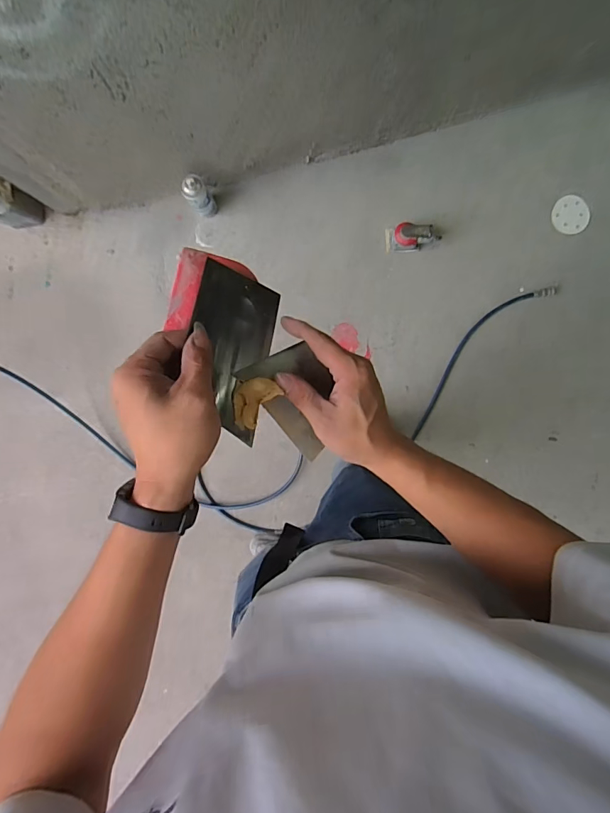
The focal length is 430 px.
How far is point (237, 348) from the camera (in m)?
0.357
